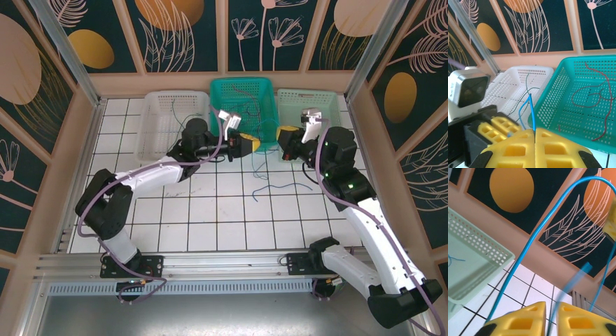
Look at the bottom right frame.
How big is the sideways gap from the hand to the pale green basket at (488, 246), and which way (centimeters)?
Best guess: 20.9 centimeters left.
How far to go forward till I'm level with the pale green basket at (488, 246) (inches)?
14.8 inches.
